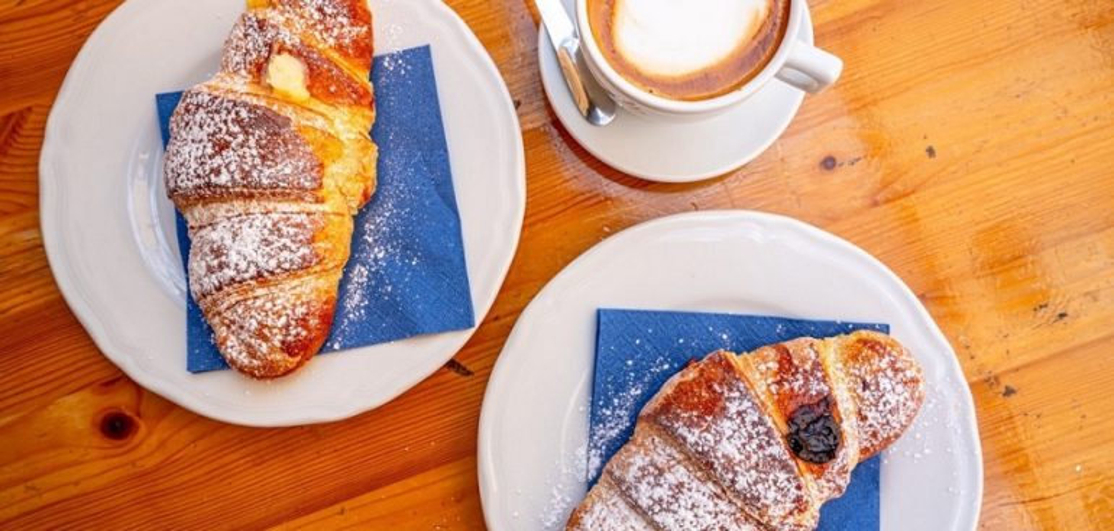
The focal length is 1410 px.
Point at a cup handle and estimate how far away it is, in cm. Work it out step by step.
Pixel: (810, 68)
Opposite edges: (781, 67), (842, 70)
Apparent size = sqrt((842 - 781)**2 + (70 - 67)**2) = 61 px
Physical size ~ 2.5 cm
Distance from the camera = focal length * physical size / apparent size = 1410 * 2.5 / 61 = 57.8 cm
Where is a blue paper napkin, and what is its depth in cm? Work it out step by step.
Pixel: (388, 226)
Opposite edges: (333, 350), (428, 47)
Apparent size = sqrt((428 - 333)**2 + (350 - 47)**2) = 318 px
Physical size ~ 14.4 cm
Distance from the camera = focal length * physical size / apparent size = 1410 * 14.4 / 318 = 63.8 cm
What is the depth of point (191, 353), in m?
0.63
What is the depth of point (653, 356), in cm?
63.1
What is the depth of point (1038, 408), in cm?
65.5
